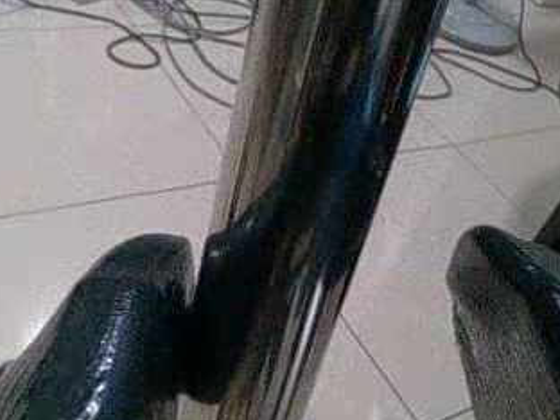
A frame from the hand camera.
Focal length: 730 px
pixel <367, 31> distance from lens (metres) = 0.070
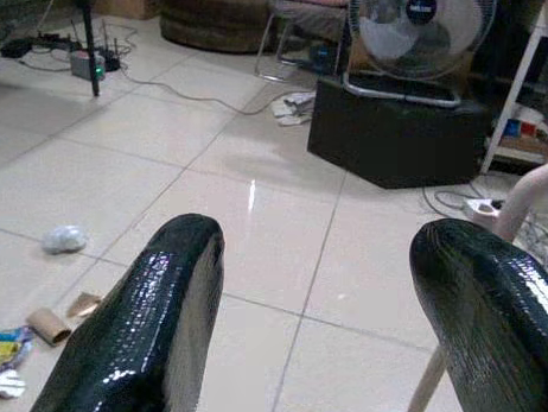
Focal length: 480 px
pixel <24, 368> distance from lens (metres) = 0.910
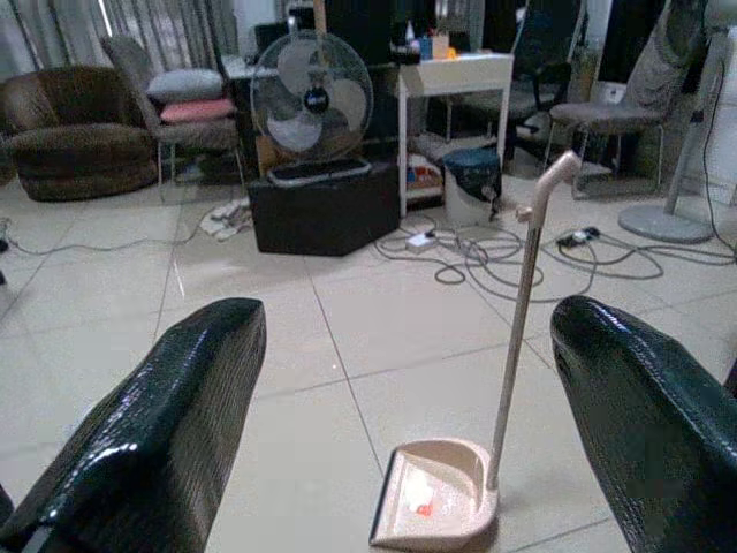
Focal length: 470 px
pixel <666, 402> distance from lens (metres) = 0.065
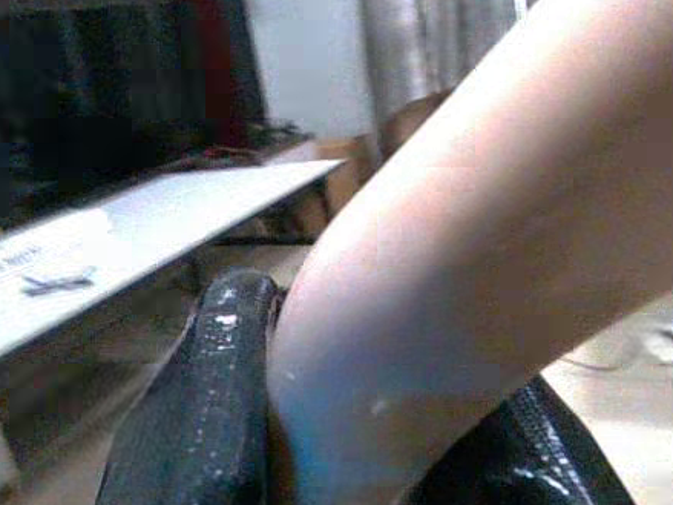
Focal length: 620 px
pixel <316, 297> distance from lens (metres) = 0.061
